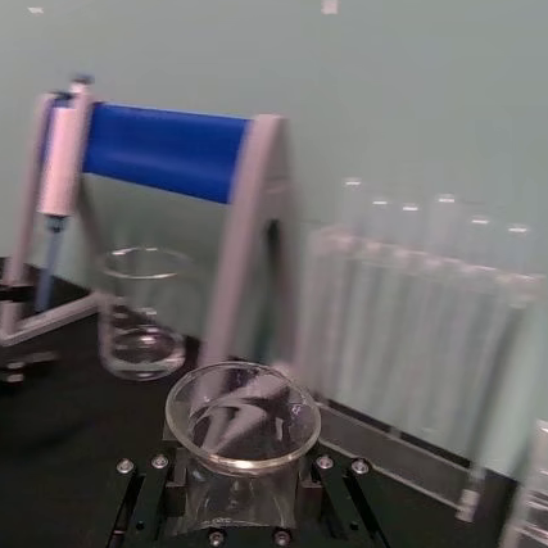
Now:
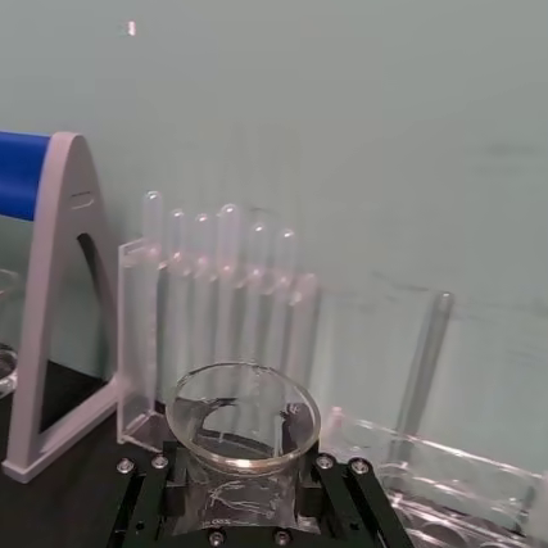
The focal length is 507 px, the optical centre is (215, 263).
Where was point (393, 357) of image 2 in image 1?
out of view
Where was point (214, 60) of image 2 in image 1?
[428, 38]
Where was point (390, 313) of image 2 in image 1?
out of view
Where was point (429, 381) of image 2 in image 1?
out of view
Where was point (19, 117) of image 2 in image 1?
[197, 99]
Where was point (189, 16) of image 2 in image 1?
out of view
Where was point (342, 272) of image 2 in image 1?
out of view
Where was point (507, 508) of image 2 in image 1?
out of view
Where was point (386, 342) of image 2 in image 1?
out of view
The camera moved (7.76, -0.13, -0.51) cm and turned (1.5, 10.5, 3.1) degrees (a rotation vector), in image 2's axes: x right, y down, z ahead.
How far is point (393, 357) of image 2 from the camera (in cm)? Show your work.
In image 1: out of view, so can't triangulate
Depth ≈ 39.3 cm
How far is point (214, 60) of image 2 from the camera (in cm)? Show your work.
In image 1: (428, 38)
Lens distortion: small
With the camera's turn undone = (428, 38) rotated by (-1.5, -10.5, -3.1) degrees = (313, 57)
Shift in x = 313 − 214 = 99 px
Pixels from centre = 313 − 215 = 98 px
Depth = (focal length × move right − pixels from centre × move ahead) ÷ shift = (507 × 7.76 − 98 × (-0.51)) ÷ 99 = (3934.32 − (-49.98)) ÷ 99 = 3984.3 ÷ 99 = 40.2 cm
